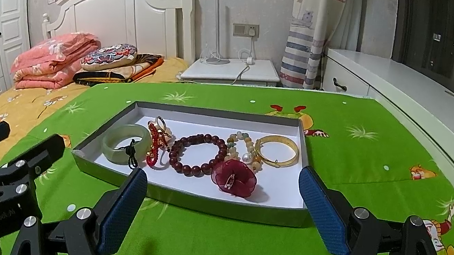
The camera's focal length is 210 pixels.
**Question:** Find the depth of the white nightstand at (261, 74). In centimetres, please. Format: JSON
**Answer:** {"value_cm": 112.2}

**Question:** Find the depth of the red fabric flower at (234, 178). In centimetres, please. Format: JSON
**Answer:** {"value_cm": 20.8}

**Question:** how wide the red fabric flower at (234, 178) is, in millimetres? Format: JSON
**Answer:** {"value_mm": 49}

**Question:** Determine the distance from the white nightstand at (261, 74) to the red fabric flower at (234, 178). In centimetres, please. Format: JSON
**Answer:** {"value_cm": 97.5}

